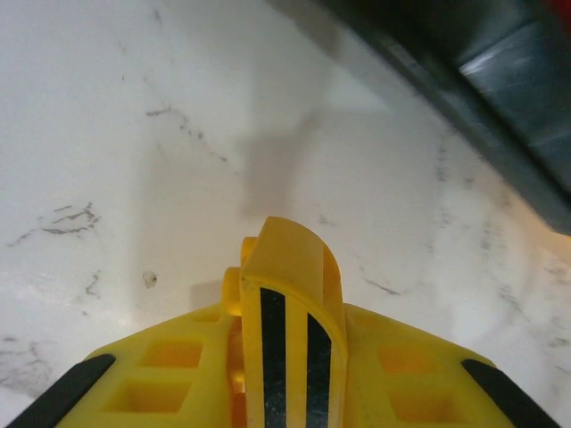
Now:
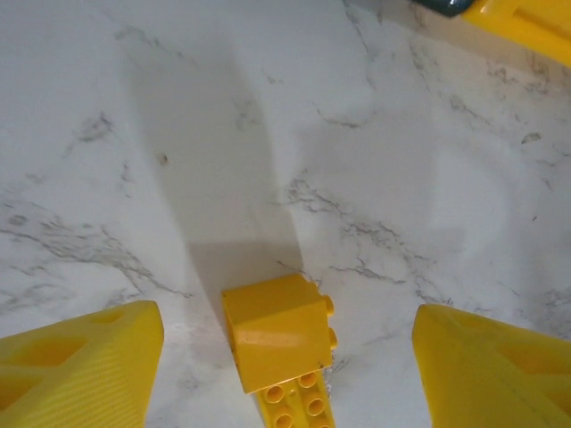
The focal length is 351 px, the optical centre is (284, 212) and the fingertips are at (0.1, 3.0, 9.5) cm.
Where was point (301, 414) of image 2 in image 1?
out of view
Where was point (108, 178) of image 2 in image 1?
[66, 287]
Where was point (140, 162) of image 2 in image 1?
[118, 276]
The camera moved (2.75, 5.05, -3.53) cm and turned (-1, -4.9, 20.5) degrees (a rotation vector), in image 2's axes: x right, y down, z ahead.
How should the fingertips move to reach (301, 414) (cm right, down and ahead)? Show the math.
In image 1: out of view, so can't triangulate
Depth by eye ≈ 15.9 cm
Right of the camera ≈ 0.8 cm
Down from the camera ≈ 9.3 cm
Offset = (right, down, depth) - fingertips = (0.8, 9.3, 15.9) - (0.1, 3.0, 9.5) = (0.7, 6.3, 6.4) cm
Between the fingers? no
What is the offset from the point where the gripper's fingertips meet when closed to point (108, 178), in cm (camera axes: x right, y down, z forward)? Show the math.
In image 1: (66, 287)
Lens distortion: small
With the camera's turn undone = (66, 287) rotated by (1, 4.9, -20.5) degrees = (142, 341)
Shift in y = 341 - 178 = 163 px
Pixels from centre = 341 - 212 = 129 px
Depth = (focal length · move down - pixels from centre · move ahead) / shift = (351 · 5.05 - 129 · (-3.53)) / 163 = (1772.55 - (-455.37)) / 163 = 2227.92 / 163 = 13.7 cm
Right of the camera = (x - centre x) · depth / focal length = (108 - 284) · 13.7 / 351 = -6.9 cm
Down from the camera = (y - centre y) · depth / focal length = (178 - 212) · 13.7 / 351 = -1.3 cm
Offset = (right, down, depth) - fingertips = (-6.9, -1.3, 13.7) - (0.1, 3.0, 9.5) = (-7.0, -4.3, 4.2) cm
Between the fingers? no
